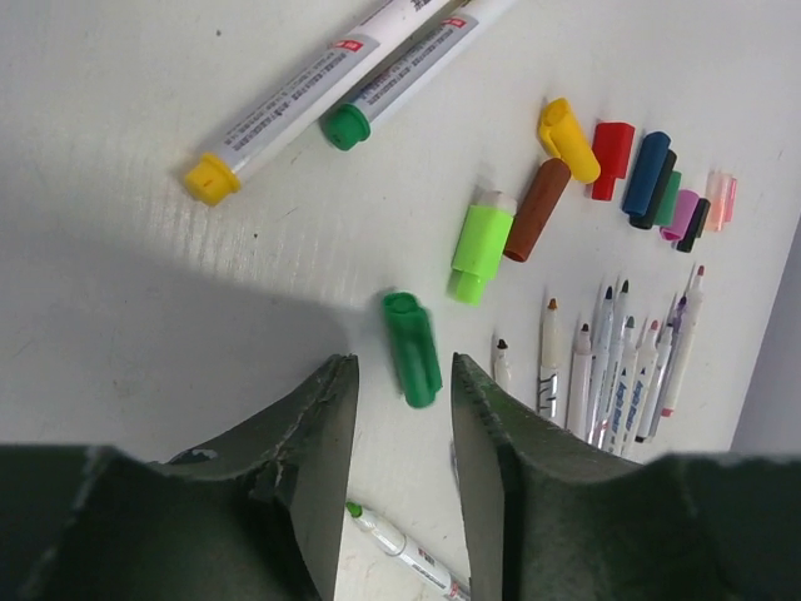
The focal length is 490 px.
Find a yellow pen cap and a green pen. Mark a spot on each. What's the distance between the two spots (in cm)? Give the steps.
Yellow pen cap: at (563, 138), depth ≈ 18.9 cm
Green pen: at (488, 224), depth ≈ 16.9 cm
Difference in the image plane ≈ 4.9 cm
Depth difference = 18.9 − 16.9 = 2.0 cm
Straight-line distance = √(difference in the image plane² + depth difference²) = √(4.9² + 2.0²) = 5.3 cm
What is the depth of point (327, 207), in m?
0.14
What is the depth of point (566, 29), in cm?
18.9
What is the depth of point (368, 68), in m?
0.13
